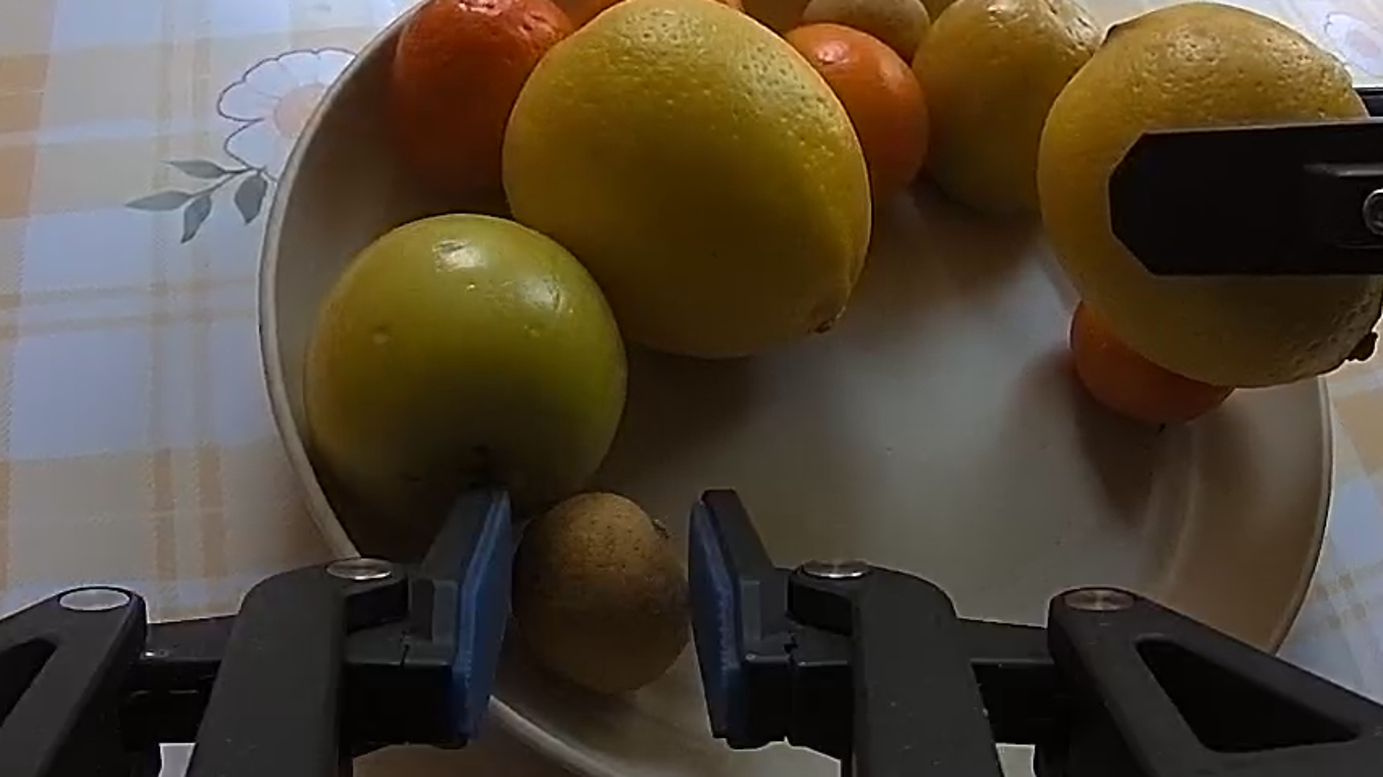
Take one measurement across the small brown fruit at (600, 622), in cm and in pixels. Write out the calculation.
Real size ≈ 2.9 cm
Endpoints: (600, 491), (600, 695)
Size in pixels = 695 - 491 = 204 px
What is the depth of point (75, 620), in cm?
8.9
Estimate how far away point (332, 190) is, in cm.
21.1
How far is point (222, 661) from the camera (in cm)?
8.7
